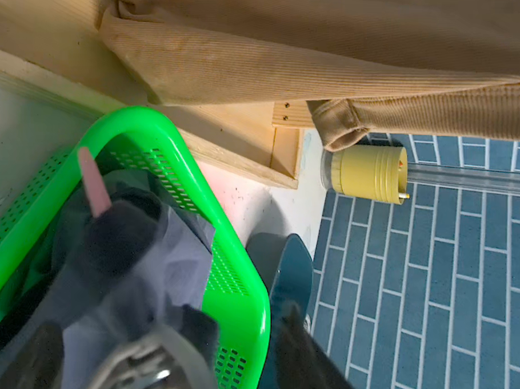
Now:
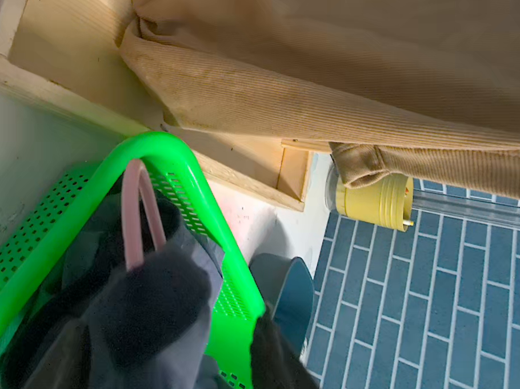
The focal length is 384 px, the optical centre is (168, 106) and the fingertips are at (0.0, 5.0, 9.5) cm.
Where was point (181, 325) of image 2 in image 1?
[146, 246]
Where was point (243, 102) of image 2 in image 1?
[219, 71]
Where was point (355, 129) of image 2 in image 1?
[325, 85]
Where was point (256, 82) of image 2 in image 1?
[230, 49]
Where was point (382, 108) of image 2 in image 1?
[350, 63]
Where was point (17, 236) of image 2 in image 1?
[4, 218]
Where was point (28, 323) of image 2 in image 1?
[17, 297]
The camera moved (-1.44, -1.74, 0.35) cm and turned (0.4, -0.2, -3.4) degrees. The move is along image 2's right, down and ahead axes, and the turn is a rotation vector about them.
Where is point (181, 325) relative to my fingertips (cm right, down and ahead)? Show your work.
Match in image 1: (146, 246)
Lens distortion: small
Corrected for the turn = (146, 246) rotated by (-0.4, 0.2, 3.4) degrees = (139, 247)
Disparity in y = 247 - 325 = -78 px
Pixels from centre = 247 - 106 = 141 px
Depth = (focal length * move down - pixels from centre * move ahead) / disparity = (384 * (-1.74) - 141 * 0.35) / (-78) = (-668.16 - 49.35) / (-78) = -717.51 / (-78) = 9.2 cm
Right of the camera ≈ 0.3 cm
Down from the camera ≈ 4.9 cm
Offset = (right, down, depth) - fingertips = (0.3, 4.9, 9.2) - (0.0, 5.0, 9.5) = (0.3, -0.1, -0.3) cm
Is that point where the fingertips would close? yes
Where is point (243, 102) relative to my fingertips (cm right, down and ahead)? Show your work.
Match in image 1: (219, 71)
Lens distortion: small
Corrected for the turn = (219, 71) rotated by (-0.4, 0.2, 3.4) degrees = (222, 77)
Disparity in y = 77 - 102 = -25 px
Pixels from centre = 77 - 106 = -29 px
Depth = (focal length * move down - pixels from centre * move ahead) / disparity = (384 * (-1.74) - (-29) * 0.35) / (-25) = (-668.16 - (-10.15)) / (-25) = -658.01 / (-25) = 26.3 cm
Right of the camera = (x - centre x) * depth / focal length = (243 - 168) * 26.3 / 384 = 5.1 cm
Down from the camera = (y - centre y) * depth / focal length = (102 - 106) * 26.3 / 384 = -0.3 cm
Offset = (right, down, depth) - fingertips = (5.1, -0.3, 26.3) - (0.0, 5.0, 9.5) = (5.1, -5.3, 16.8) cm
Is that point where the fingertips would close? no
